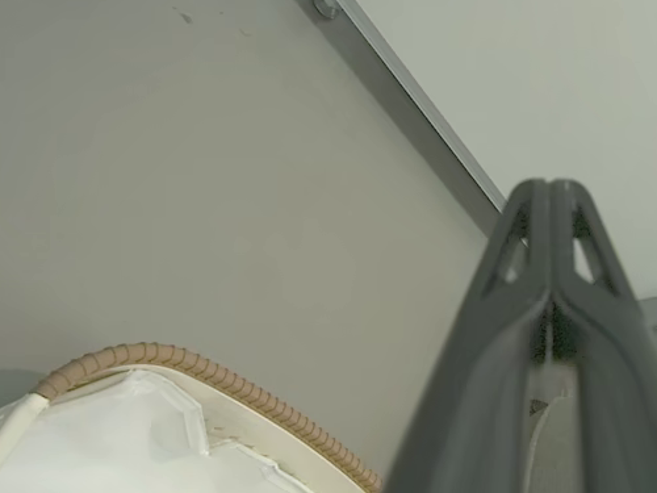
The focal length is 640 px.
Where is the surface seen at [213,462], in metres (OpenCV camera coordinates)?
(-0.074, 0.146, 0.482)

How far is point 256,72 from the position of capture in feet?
2.433

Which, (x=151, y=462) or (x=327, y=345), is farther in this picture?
(x=327, y=345)

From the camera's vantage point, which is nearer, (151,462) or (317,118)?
(151,462)

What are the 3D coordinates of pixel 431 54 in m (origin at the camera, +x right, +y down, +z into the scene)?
(0.117, -0.225, 0.743)

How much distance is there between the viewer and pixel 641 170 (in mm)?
719

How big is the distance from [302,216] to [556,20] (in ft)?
1.134

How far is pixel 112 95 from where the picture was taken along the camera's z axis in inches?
24.53

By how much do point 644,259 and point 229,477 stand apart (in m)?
0.603

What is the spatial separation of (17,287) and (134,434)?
0.515ft

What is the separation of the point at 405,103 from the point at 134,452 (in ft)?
1.986

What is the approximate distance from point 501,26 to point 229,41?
0.955 ft

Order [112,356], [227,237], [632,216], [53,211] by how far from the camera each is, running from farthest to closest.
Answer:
[632,216], [227,237], [53,211], [112,356]

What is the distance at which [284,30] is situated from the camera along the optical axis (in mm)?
788

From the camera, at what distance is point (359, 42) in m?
0.877

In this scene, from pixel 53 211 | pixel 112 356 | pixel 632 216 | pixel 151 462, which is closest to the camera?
pixel 112 356

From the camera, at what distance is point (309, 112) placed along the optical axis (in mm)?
781

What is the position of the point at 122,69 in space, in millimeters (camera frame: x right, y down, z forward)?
(-176, -159, 637)

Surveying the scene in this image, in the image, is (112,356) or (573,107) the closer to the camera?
(112,356)

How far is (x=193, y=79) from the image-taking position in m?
0.684

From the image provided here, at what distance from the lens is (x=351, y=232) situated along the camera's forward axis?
2.519ft

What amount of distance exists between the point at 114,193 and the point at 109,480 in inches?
9.52

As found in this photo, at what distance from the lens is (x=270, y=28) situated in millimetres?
775
